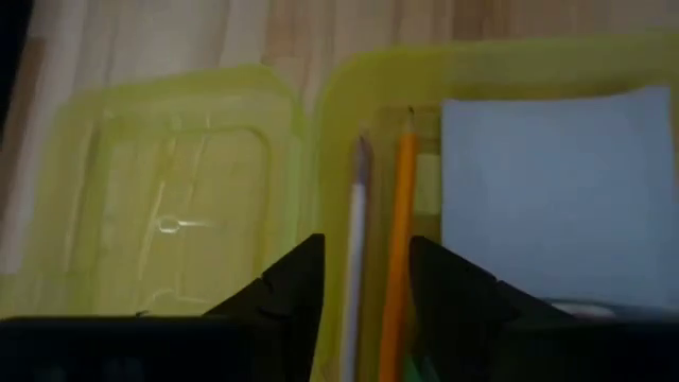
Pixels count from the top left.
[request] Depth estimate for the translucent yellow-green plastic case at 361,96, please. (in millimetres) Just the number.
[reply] 156
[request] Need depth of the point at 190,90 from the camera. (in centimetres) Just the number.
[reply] 17.8
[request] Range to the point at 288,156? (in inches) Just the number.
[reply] 6.2
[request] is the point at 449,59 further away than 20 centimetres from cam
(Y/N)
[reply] N
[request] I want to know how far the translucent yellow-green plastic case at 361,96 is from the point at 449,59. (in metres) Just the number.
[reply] 0.042
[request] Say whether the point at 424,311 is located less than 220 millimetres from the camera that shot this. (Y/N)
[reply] Y
